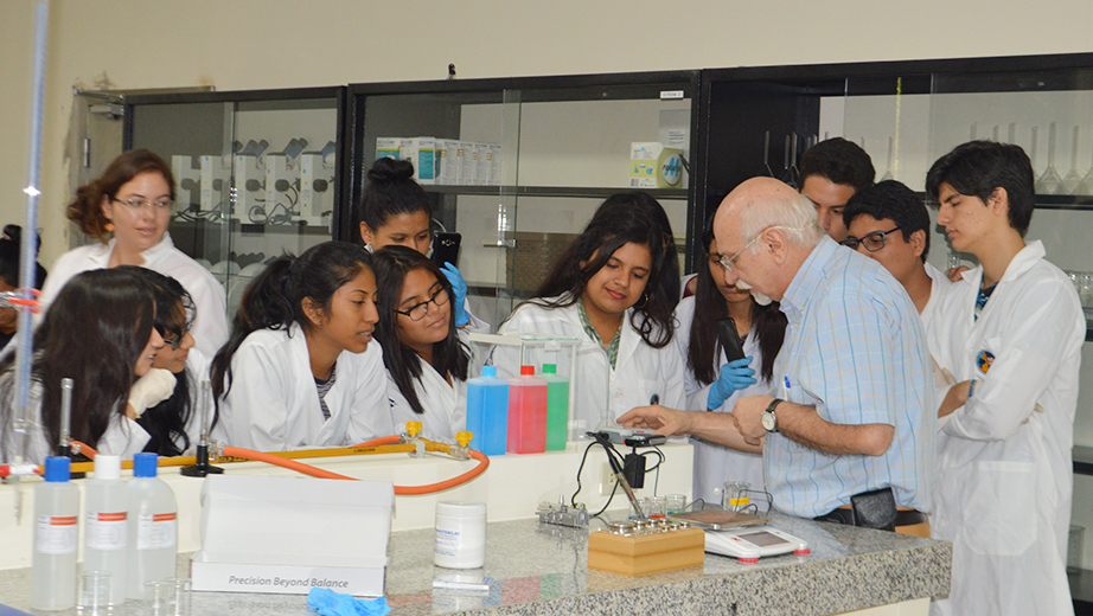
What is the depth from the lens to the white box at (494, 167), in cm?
399.6
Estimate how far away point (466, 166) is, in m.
4.066
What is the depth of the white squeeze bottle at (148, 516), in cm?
140.5
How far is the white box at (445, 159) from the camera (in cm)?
411.3
